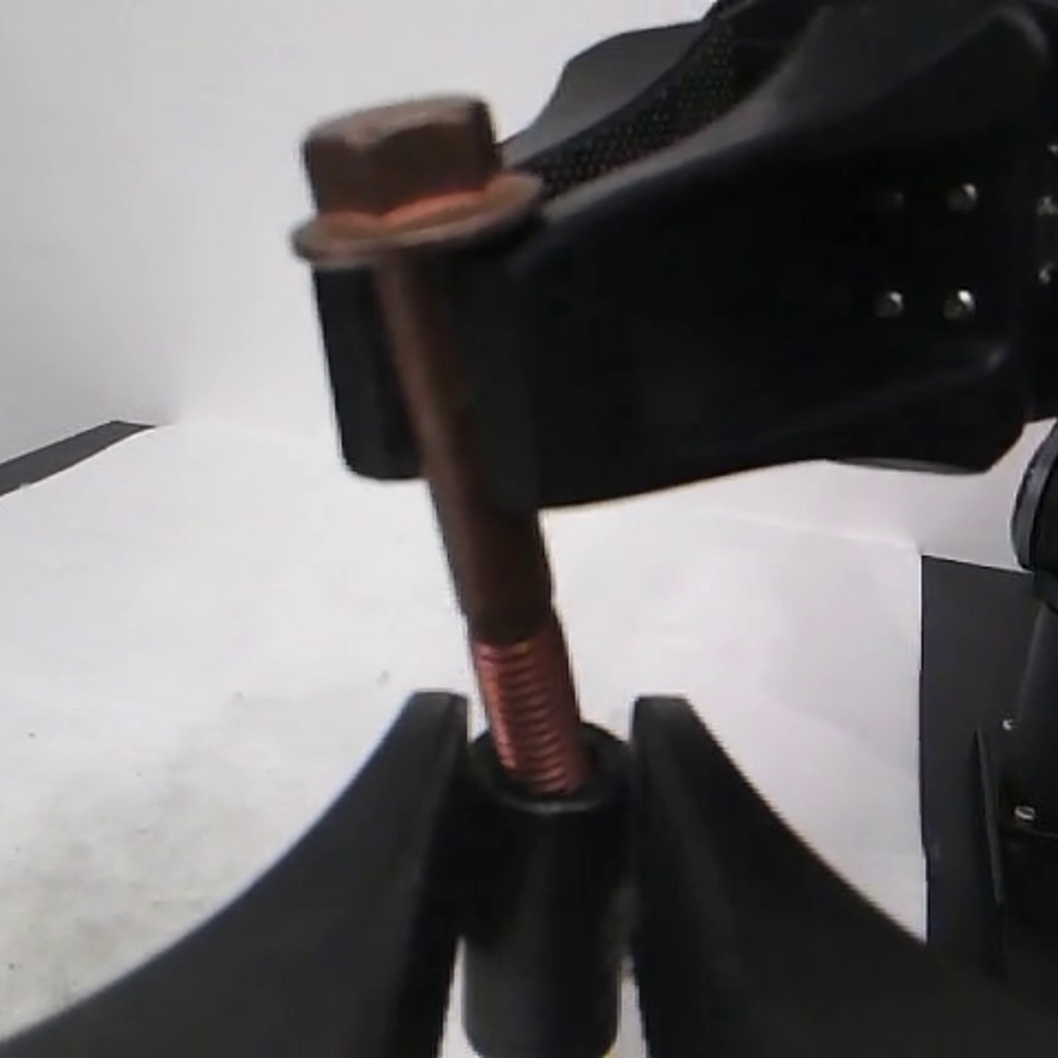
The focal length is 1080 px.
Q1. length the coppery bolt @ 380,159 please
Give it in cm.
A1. 1.5cm.

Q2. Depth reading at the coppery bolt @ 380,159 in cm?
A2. 8.4cm.

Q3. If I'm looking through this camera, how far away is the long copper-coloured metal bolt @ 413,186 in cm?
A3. 8.5cm.

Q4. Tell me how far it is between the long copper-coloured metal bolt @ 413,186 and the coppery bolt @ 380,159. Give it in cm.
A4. 0.3cm.

